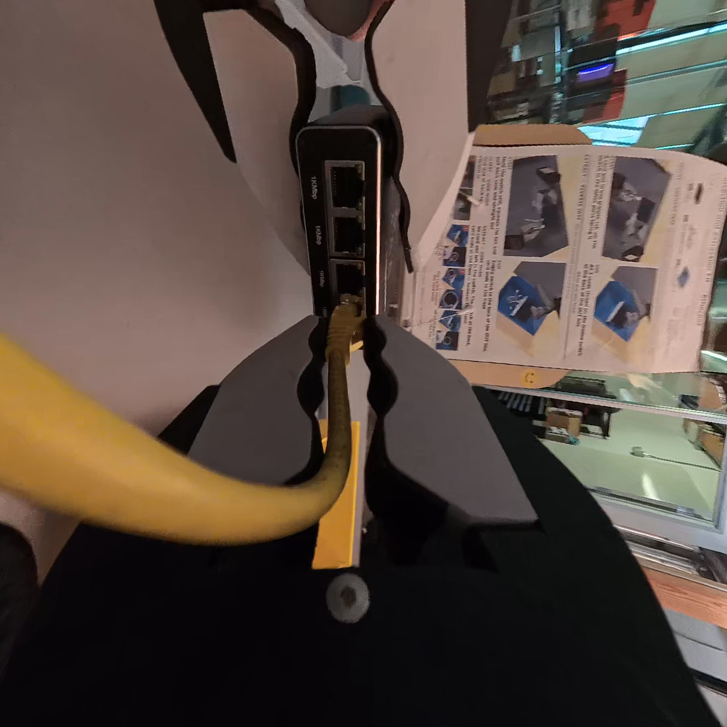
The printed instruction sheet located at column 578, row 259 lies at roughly 474 millimeters from the camera.
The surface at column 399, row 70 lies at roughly 102 millimeters from the camera.
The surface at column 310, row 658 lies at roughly 47 millimeters from the camera.
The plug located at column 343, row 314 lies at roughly 137 millimeters from the camera.
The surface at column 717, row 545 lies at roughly 3347 millimeters from the camera.
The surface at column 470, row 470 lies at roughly 75 millimeters from the camera.
